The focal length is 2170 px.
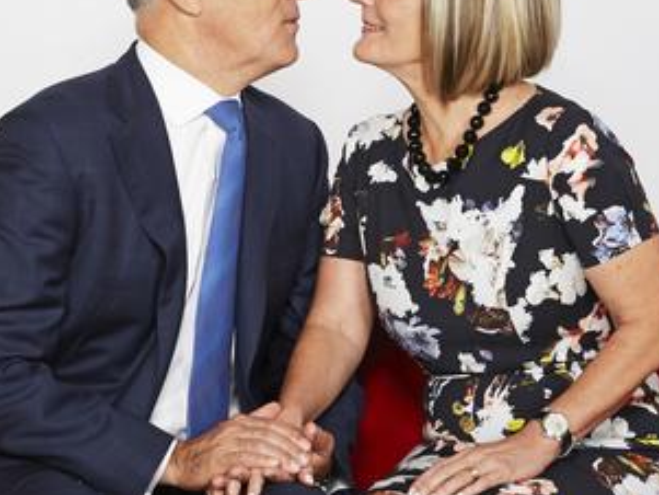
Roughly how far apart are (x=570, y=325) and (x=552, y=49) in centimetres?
43

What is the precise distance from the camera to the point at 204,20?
342 centimetres

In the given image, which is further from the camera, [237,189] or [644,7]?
[644,7]

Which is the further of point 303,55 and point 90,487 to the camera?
point 303,55

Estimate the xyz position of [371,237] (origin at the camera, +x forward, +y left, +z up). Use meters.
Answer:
(3.51, -0.07, 0.02)

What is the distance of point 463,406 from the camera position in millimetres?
3431

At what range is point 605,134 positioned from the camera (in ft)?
10.9

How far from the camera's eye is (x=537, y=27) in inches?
131

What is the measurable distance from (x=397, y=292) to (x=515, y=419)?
280mm

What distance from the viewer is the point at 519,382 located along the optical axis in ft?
11.2

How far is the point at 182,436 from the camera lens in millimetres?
3458

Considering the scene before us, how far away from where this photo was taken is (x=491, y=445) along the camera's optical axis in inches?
128

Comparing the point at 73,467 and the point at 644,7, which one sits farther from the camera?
the point at 644,7

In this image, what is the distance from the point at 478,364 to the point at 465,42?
0.52m

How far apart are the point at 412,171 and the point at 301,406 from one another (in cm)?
41

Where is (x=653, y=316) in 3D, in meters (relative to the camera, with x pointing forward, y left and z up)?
(3.28, -0.49, -0.10)

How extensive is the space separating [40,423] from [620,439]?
35.4 inches

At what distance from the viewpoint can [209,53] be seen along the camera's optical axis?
3.43 m

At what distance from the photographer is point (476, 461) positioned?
3.20 metres

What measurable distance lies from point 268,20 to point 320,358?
546mm

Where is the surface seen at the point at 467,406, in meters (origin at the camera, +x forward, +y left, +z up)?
(3.43, -0.22, -0.25)
